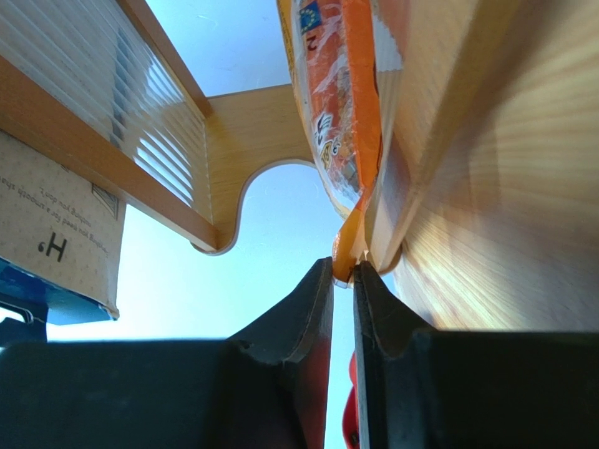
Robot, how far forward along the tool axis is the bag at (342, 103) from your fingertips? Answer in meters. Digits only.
0.043
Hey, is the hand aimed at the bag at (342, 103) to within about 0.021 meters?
No.
